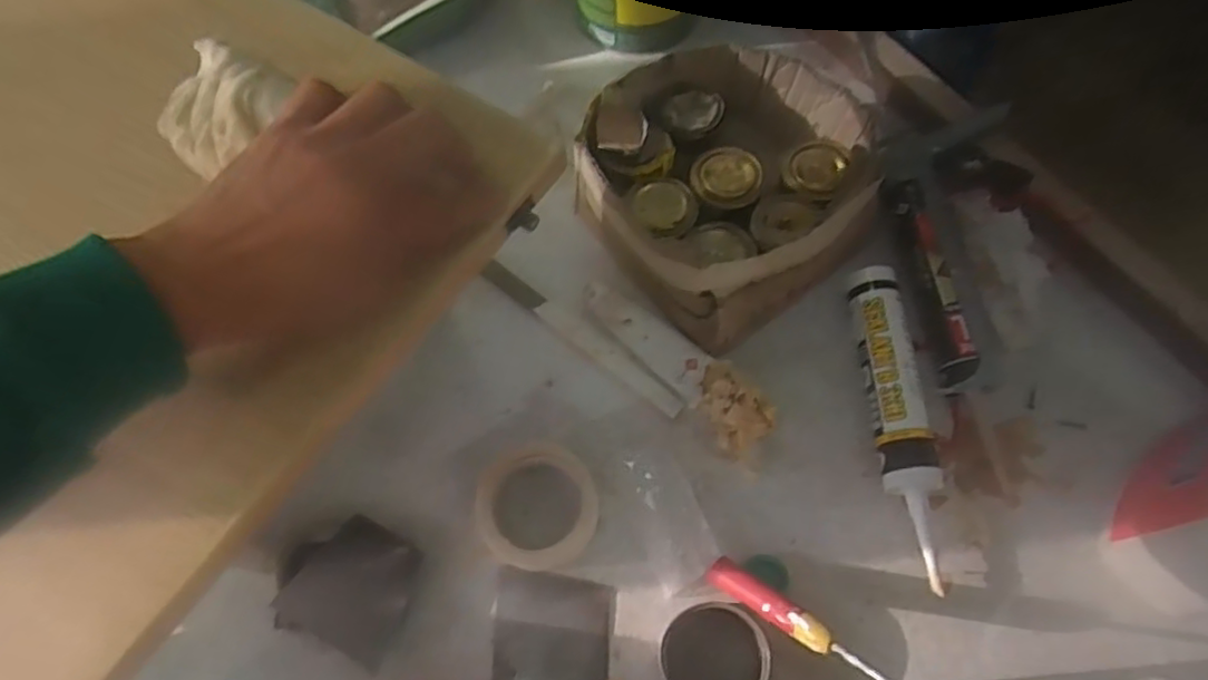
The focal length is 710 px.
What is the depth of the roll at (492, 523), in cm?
63.6
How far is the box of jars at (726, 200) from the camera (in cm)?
73.1
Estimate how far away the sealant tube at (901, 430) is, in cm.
65.7
